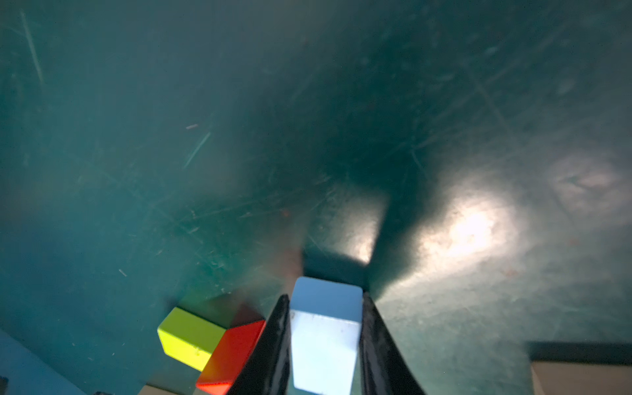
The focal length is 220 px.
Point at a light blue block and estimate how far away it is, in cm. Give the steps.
Position in the image: (326, 303)
Endpoints: (291, 332), (358, 342)
Size in pixels = sqrt((358 - 291)^2 + (342 - 332)^2) = 68 px
Real size: about 2.5 cm
Depth = focal length * real size / size in pixels = 220 * 2.5 / 68 = 8.1 cm
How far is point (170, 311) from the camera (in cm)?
15.1
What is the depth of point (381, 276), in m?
0.09
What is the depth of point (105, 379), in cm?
28.5
